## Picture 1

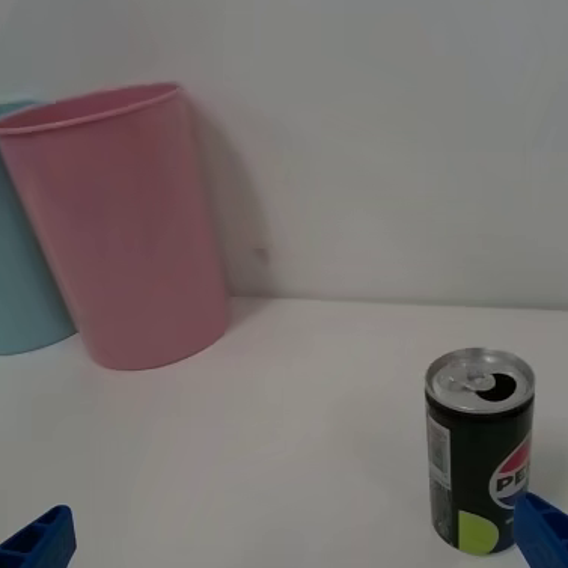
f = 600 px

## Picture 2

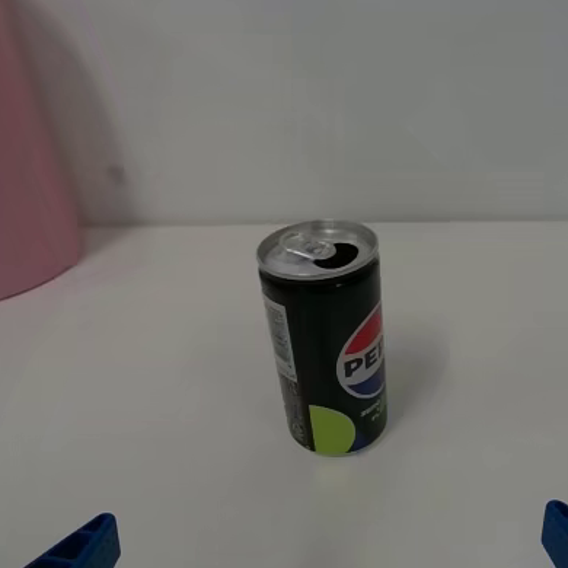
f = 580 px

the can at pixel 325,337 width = 5.0 centimeters.
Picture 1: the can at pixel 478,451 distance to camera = 28.1 centimeters.
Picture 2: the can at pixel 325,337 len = 11.3 centimeters.
